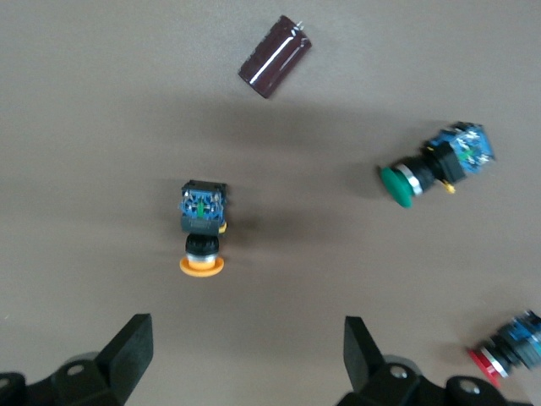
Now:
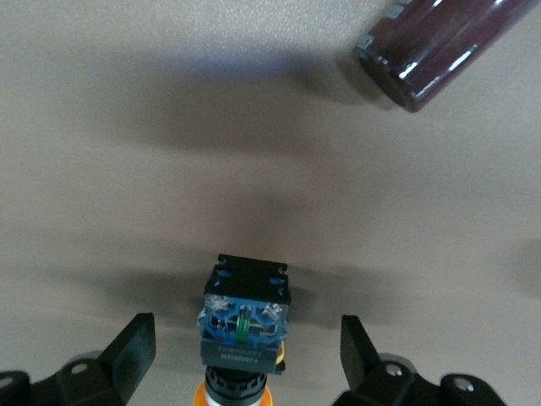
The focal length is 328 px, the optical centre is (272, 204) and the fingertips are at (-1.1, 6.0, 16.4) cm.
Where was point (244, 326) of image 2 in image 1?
[201, 207]
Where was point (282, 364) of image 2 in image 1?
[225, 236]
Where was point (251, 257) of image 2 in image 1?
[207, 180]
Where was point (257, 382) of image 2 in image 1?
[211, 243]
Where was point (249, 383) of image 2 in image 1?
[207, 243]
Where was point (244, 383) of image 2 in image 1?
[204, 242]
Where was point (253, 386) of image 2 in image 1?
[209, 245]
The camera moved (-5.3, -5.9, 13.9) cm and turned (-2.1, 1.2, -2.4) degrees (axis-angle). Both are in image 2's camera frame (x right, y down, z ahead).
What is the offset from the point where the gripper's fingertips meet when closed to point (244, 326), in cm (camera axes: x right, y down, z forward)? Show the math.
Same point in image 1: (201, 207)
Lens distortion: small
Corrected for the turn = (201, 207) rotated by (2.1, -1.2, 2.4) degrees = (194, 192)
Shift in y = 192 - 326 = -134 px
Pixels from centre = 192 - 204 = -12 px
Depth = (focal length * move down - pixels from centre * move ahead) / shift = (328 * (-5.9) - (-12) * 13.9) / (-134) = (-1935.2 - (-166.8)) / (-134) = -1768.4 / (-134) = 13.2 cm
Right of the camera = (x - centre x) * depth / focal length = (244 - 272) * 13.2 / 328 = -1.1 cm
Down from the camera = (y - centre y) * depth / focal length = (326 - 204) * 13.2 / 328 = 4.9 cm
From the fingertips = (right, down, depth) - fingertips = (-1.1, 4.9, 13.2) - (-1.1, 6.0, 16.4) = (0.0, -1.1, -3.2) cm
Between the fingers? maybe
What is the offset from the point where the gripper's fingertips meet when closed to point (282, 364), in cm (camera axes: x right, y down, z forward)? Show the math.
Same point in image 1: (225, 236)
Lens distortion: small
Corrected for the turn = (225, 236) rotated by (2.1, -1.2, 2.4) degrees = (217, 222)
Shift in y = 222 - 364 = -142 px
Pixels from centre = 222 - 204 = 18 px
Depth = (focal length * move down - pixels from centre * move ahead) / shift = (328 * (-5.9) - 18 * 13.9) / (-142) = (-1935.2 - 250.2) / (-142) = -2185.4 / (-142) = 15.4 cm
Right of the camera = (x - centre x) * depth / focal length = (282 - 272) * 15.4 / 328 = 0.5 cm
Down from the camera = (y - centre y) * depth / focal length = (364 - 204) * 15.4 / 328 = 7.5 cm
From the fingertips = (right, down, depth) - fingertips = (0.5, 7.5, 15.4) - (-1.1, 6.0, 16.4) = (1.6, 1.5, -1.0) cm
Between the fingers? maybe
